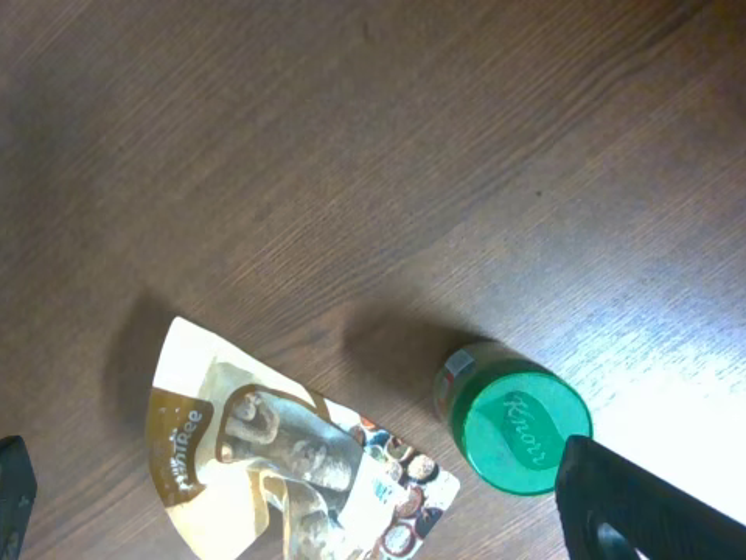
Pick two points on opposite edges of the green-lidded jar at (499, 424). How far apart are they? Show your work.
Actual span ≈ 6.2 cm
Opposite edges: (471, 464), (541, 366)
Span in pixels = √((541 − 471)² + (464 − 366)²) = 120 px
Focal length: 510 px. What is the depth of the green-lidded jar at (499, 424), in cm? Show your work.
Depth = focal length × actual span / span in pixels = 510 × 6.2 / 120 = 26.4 cm
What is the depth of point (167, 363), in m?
0.310
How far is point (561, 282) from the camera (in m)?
0.329
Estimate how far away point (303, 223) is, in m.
0.340
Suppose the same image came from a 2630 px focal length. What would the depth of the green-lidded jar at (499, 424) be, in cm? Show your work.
Depth = focal length × actual span / span in pixels = 2630 × 6.2 / 120 = 135.9 cm
